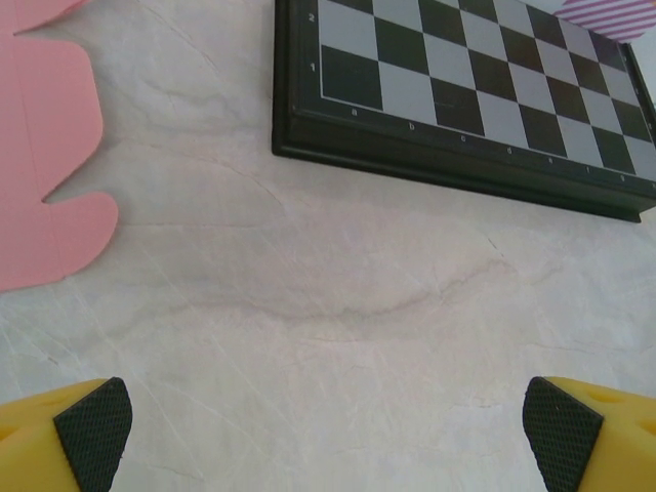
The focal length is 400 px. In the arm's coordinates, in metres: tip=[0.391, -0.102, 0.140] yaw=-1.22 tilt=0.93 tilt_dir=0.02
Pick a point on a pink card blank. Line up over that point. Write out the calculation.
Pink card blank: at (51, 118)
Spot straight below the gripper: (226, 409)
Error right in the image ≈ -0.103 m
Error up in the image ≈ 0.139 m
Image right, in the arm's axes = (cos(yaw), sin(yaw)) = (cos(-1.22), sin(-1.22)) = (0.344, -0.939)
Image up, in the arm's axes = (-sin(yaw), cos(yaw)) = (0.939, 0.344)
Move = error right × image right + error up × image up = -0.103 × (0.344, -0.939) + 0.139 × (0.939, 0.344) = (0.095, 0.145) m
Target = tip + move = (0.391, -0.102) + (0.095, 0.145) = (0.486, 0.043) m
Distance to move = √(0.095² + 0.145²) = 0.173 m
Lined up before moving (within 0.02 m)? 0.173 ≥ 0.02, so no
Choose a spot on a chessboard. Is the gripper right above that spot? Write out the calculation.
Chessboard: at (488, 96)
Spot straight below the gripper: (226, 409)
Error right in the image ≈ 0.159 m
Error up in the image ≈ 0.208 m
Image right, in the arm's axes = (cos(yaw), sin(yaw)) = (cos(-1.22), sin(-1.22)) = (0.344, -0.939)
Image up, in the arm's axes = (-sin(yaw), cos(yaw)) = (0.939, 0.344)
Move = error right × image right + error up × image up = 0.159 × (0.344, -0.939) + 0.208 × (0.939, 0.344) = (0.250, -0.078) m
Target = tip + move = (0.391, -0.102) + (0.250, -0.078) = (0.641, -0.180) m
Distance to move = √(0.250² + (-0.078)²) = 0.262 m
Lined up (within 0.02 m)? 0.262 ≥ 0.02, so no
